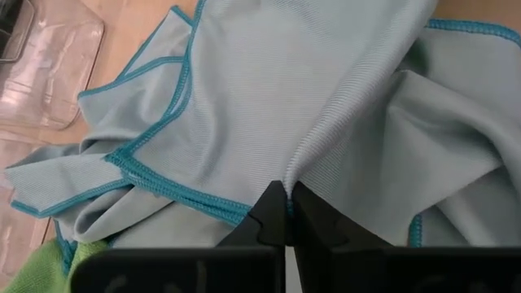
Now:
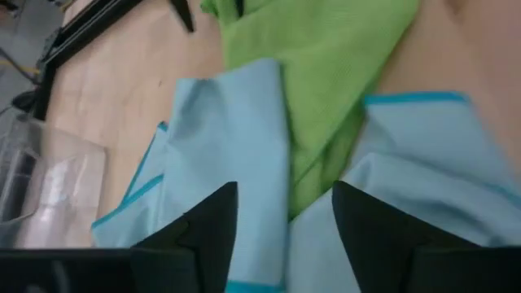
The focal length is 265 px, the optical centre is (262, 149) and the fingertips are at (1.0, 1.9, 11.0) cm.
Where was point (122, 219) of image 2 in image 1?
[113, 94]
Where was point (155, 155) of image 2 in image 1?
[160, 39]
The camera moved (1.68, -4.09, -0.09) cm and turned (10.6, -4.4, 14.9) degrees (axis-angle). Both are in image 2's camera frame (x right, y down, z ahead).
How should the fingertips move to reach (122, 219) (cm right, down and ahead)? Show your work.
Match in image 1: (113, 94)
Lens distortion: small
With the camera's turn undone = (113, 94) rotated by (-10.6, 4.4, -14.9) degrees = (137, 180)
Parallax in y = 180 − 219 = -39 px
Pixels from centre = 180 − 149 = 31 px
Depth = (focal length × move down − pixels from centre × move ahead) / parallax = (265 × (-4.09) − 31 × (-0.09)) / (-39) = (-1083.85 − (-2.79)) / (-39) = -1081.06 / (-39) = 27.7 cm
Right of the camera ≈ -14.8 cm
Down from the camera ≈ 7.4 cm
From the fingertips = (right, down, depth) − fingertips = (-14.8, 7.4, 27.7) − (1.0, 1.9, 11.0) = (-15.8, 5.5, 16.7) cm
Would the fingertips close on that exact spot? no
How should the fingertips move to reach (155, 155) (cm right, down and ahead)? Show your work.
Match in image 1: (160, 39)
Lens distortion: small
With the camera's turn undone = (160, 39) rotated by (-10.6, 4.4, -14.9) degrees = (170, 119)
Parallax in y = 119 − 155 = -36 px
Pixels from centre = 119 − 149 = -30 px
Depth = (focal length × move down − pixels from centre × move ahead) / parallax = (265 × (-4.09) − (-30) × (-0.09)) / (-36) = (-1083.85 − 2.7) / (-36) = -1086.55 / (-36) = 30.2 cm
Right of the camera = (x − centre x) × depth / focal length = (155 − 262) × 30.2 / 265 = -12.2 cm
Down from the camera = (y − centre y) × depth / focal length = (155 − 149) × 30.2 / 265 = 0.7 cm
From the fingertips = (right, down, depth) − fingertips = (-12.2, 0.7, 30.2) − (1.0, 1.9, 11.0) = (-13.2, -1.2, 19.2) cm
Would the fingertips close on that exact spot? no
